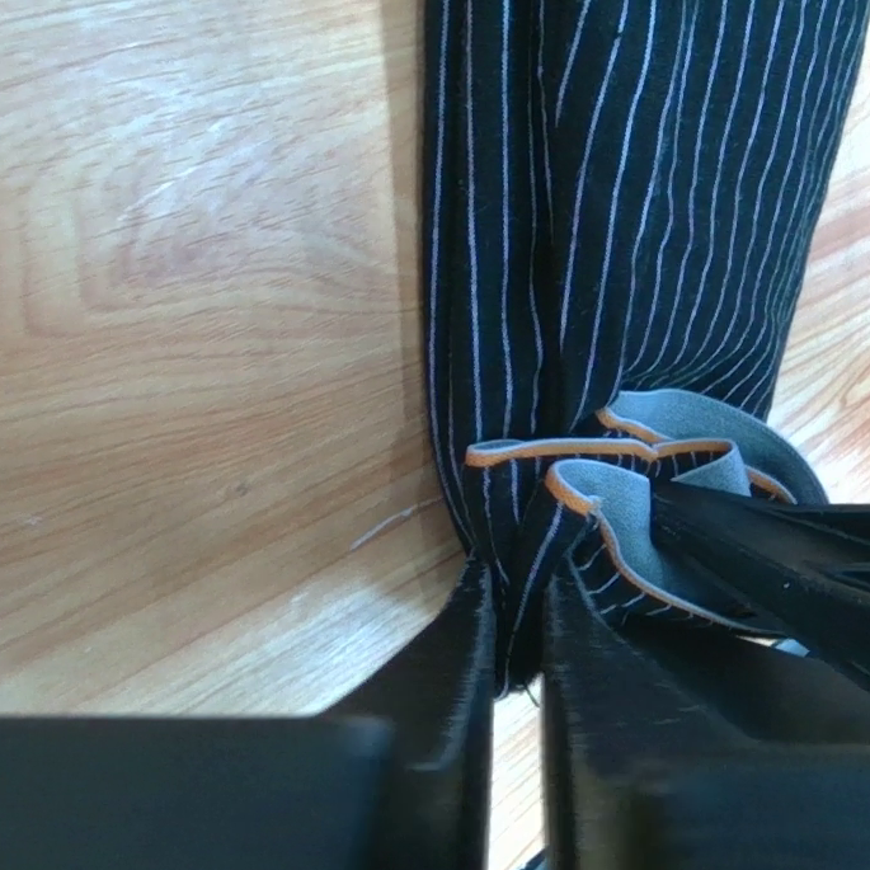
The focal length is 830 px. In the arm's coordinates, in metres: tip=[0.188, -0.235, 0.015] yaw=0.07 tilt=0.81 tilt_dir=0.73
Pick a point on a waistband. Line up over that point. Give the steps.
Waistband: at (695, 429)
Spot straight below the gripper: (481, 544)
Error right in the image ~ 0.039 m
Error up in the image ~ 0.020 m
Image right, in the arm's axes = (cos(yaw), sin(yaw)) = (cos(0.07), sin(0.07)) = (0.998, 0.070)
Image up, in the arm's axes = (-sin(yaw), cos(yaw)) = (-0.070, 0.998)
Move = error right * image right + error up * image up = 0.039 * (0.998, 0.070) + 0.020 * (-0.070, 0.998) = (0.038, 0.023) m
New position = tip + move = (0.188, -0.235) + (0.038, 0.023) = (0.226, -0.212) m
Distance to move = sqrt(0.038**2 + 0.023**2) = 0.044 m
Lined up before moving (within 0.02 m)? 0.044 >= 0.02, so no
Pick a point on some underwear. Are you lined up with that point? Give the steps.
Underwear: at (636, 210)
Spot straight below the gripper: (481, 544)
Error right in the image ~ 0.026 m
Error up in the image ~ 0.061 m
Image right, in the arm's axes = (cos(yaw), sin(yaw)) = (cos(0.07), sin(0.07)) = (0.998, 0.070)
Image up, in the arm's axes = (-sin(yaw), cos(yaw)) = (-0.070, 0.998)
Move = error right * image right + error up * image up = 0.026 * (0.998, 0.070) + 0.061 * (-0.070, 0.998) = (0.022, 0.063) m
New position = tip + move = (0.188, -0.235) + (0.022, 0.063) = (0.210, -0.172) m
Distance to move = sqrt(0.022**2 + 0.063**2) = 0.067 m
Lined up (within 0.02 m)? 0.067 >= 0.02, so no
